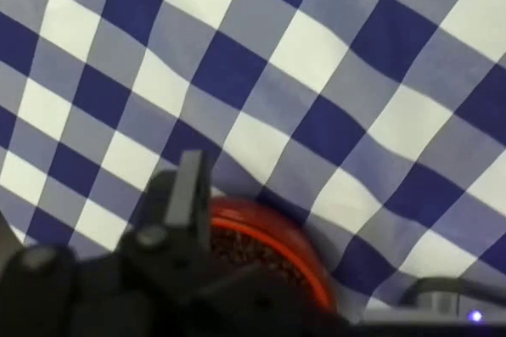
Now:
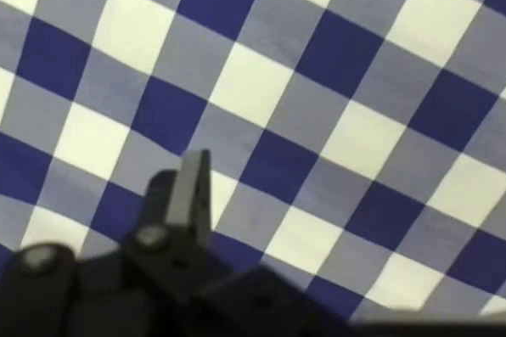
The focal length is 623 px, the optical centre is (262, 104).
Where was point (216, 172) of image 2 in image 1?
[431, 101]
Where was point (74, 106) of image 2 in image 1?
[298, 14]
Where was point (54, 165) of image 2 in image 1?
[268, 72]
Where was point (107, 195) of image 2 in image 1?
[315, 108]
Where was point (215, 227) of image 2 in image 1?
[416, 156]
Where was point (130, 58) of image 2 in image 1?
out of view
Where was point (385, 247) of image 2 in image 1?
out of view
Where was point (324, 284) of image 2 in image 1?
out of view
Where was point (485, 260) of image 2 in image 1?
out of view
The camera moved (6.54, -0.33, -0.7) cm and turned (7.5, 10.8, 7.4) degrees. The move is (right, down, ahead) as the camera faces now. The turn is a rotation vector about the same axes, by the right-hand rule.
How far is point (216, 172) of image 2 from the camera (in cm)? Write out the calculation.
In image 1: (431, 101)
Lens distortion: small
Corrected for the turn = (431, 101) rotated by (-7.5, -10.8, -7.4) degrees = (314, 168)
Parallax in x = 314 - 216 = 98 px
Pixels from centre = 314 - 262 = 52 px
Depth = (focal length * move right - pixels from centre * move ahead) / parallax = (623 * 6.54 - 52 * (-0.7)) / 98 = (4074.42 - (-36.4)) / 98 = 4110.82 / 98 = 41.9 cm
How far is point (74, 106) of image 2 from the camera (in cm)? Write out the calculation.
In image 1: (298, 14)
Lens distortion: small
Corrected for the turn = (298, 14) rotated by (-7.5, -10.8, -7.4) degrees = (174, 100)
Parallax in x = 174 - 74 = 100 px
Pixels from centre = 174 - 262 = -88 px
Depth = (focal length * move right - pixels from centre * move ahead) / parallax = (623 * 6.54 - (-88) * (-0.7)) / 100 = (4074.42 - 61.6) / 100 = 4012.82 / 100 = 40.1 cm
